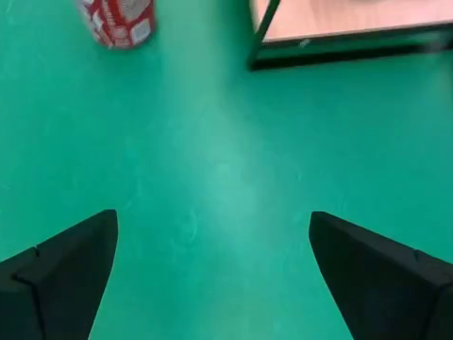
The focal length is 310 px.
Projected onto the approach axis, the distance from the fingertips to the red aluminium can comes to 0.16 m.
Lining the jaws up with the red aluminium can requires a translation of 0.06 m to the left and 0.08 m up.
